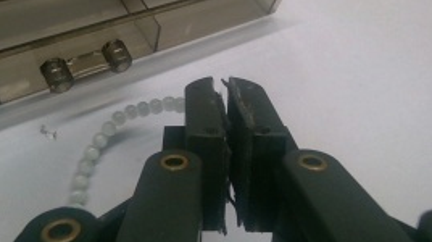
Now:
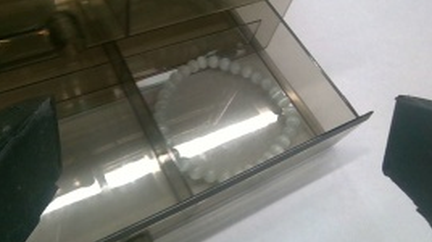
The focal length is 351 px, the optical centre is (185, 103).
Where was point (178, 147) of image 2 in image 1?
hidden
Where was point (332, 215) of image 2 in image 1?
[270, 60]
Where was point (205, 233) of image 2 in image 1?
[168, 66]
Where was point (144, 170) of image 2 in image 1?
hidden
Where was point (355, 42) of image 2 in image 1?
out of view
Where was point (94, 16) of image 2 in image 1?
out of view
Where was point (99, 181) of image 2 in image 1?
hidden
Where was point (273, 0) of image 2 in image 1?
out of view
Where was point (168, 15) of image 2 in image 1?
out of view
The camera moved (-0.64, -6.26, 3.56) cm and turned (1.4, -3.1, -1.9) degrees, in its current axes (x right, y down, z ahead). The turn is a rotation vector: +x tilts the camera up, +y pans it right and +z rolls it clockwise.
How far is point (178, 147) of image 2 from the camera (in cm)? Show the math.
In image 1: hidden, so can't triangulate
Depth ≈ 14.8 cm
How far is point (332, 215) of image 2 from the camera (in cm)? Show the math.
In image 1: (270, 60)
Lens distortion: small
Without the rotation = (270, 60) rotated by (-1.4, 3.1, 1.9) degrees = (291, 71)
Shift in y = 71 - 215 = -144 px
Pixels from centre = 71 - 103 = -32 px
Depth = (focal length * move down - pixels from centre * move ahead) / shift = (351 * (-6.26) - (-32) * 3.56) / (-144) = (-2197.26 - (-113.92)) / (-144) = -2083.34 / (-144) = 14.5 cm
